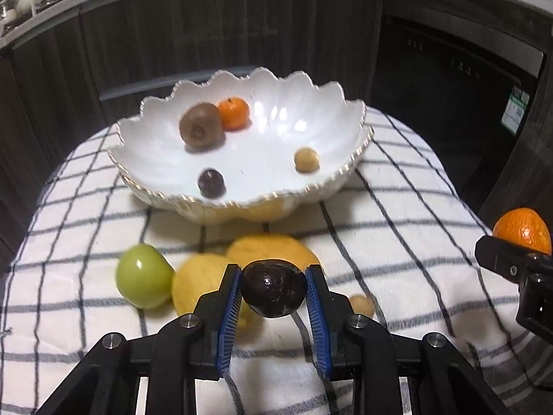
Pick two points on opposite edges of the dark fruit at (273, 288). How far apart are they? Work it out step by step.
True size ≈ 2.6 cm
Edge pixels: (272, 318), (275, 259)
Size in pixels = √((275 - 272)² + (318 - 259)²) = 59 px
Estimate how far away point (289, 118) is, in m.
0.36
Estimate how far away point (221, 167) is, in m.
0.30
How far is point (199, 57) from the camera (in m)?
0.73
